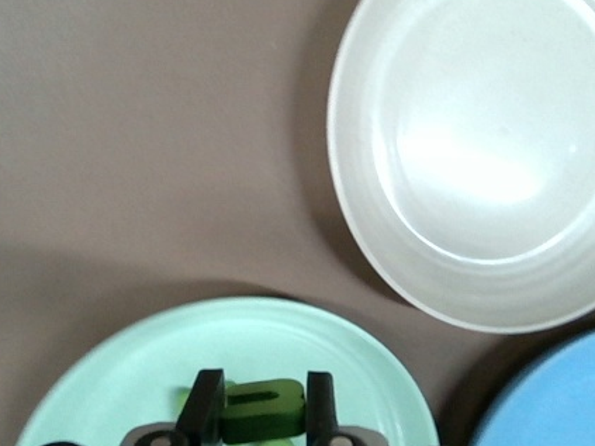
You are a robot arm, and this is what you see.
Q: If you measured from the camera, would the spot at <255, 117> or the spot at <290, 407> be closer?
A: spot at <290, 407>
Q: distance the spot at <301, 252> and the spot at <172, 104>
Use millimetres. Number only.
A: 91
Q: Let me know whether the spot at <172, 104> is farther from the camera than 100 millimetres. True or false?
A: true
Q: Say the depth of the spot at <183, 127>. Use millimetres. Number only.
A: 243
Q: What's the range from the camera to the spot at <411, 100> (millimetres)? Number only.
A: 260
